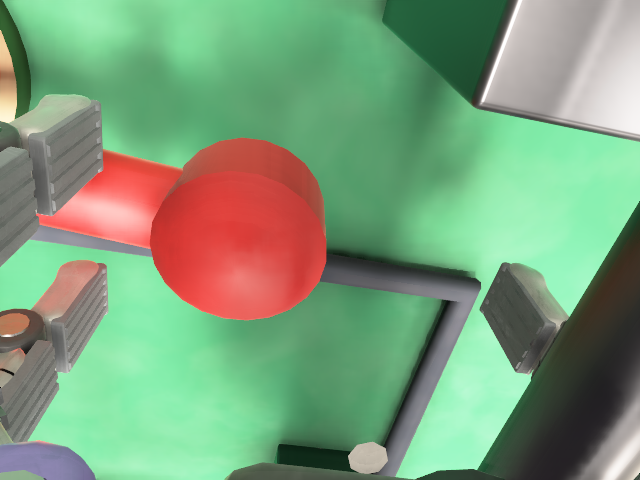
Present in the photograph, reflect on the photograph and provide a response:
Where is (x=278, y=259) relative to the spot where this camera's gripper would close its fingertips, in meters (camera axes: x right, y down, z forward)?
(-0.009, 0.002, -0.016)

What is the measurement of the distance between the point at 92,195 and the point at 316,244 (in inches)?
2.64

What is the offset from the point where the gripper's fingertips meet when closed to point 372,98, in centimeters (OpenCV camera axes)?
(2.7, -6.8, 6.2)

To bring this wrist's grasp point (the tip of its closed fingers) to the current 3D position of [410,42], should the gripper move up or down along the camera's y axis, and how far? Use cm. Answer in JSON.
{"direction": "up", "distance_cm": 6.3}

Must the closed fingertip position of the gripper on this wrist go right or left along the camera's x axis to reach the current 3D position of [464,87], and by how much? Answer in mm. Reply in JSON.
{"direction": "right", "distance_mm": 31}

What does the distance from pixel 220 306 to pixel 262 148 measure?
51 mm

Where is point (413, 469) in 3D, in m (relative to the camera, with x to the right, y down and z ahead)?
(0.071, 0.174, 0.360)

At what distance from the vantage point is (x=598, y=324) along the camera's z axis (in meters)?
0.074

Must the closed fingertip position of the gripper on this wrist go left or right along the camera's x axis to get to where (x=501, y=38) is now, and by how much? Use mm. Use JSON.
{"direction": "right", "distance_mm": 35}

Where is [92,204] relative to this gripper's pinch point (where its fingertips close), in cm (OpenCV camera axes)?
(-6.4, -1.4, -1.4)

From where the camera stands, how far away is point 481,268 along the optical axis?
0.266 meters

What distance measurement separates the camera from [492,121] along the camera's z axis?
0.730 feet

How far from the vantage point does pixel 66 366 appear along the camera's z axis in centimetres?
13.8

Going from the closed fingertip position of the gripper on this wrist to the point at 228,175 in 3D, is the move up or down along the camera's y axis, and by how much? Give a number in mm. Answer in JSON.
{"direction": "up", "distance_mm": 22}

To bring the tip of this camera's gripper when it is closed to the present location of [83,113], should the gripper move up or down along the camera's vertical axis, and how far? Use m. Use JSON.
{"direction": "up", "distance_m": 0.036}

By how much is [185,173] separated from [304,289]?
0.051 meters

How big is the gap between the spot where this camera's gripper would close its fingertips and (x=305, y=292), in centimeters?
1.3

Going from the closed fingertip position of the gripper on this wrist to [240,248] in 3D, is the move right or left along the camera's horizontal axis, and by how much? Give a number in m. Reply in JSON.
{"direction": "left", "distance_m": 0.020}

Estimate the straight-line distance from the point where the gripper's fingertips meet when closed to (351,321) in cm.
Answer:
13.9

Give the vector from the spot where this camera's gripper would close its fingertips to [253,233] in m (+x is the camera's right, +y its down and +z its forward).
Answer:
(-0.016, -0.006, -0.020)
